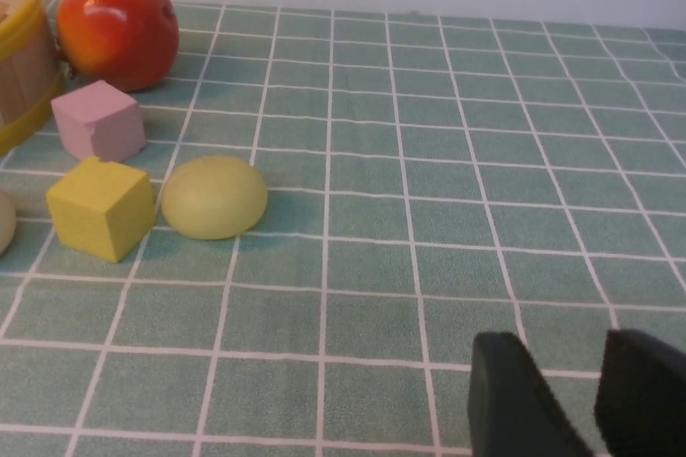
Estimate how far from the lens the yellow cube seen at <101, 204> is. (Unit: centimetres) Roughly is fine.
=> It's roughly 28 centimetres from the lens.
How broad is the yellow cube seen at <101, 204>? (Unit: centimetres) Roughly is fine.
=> Just about 5 centimetres.
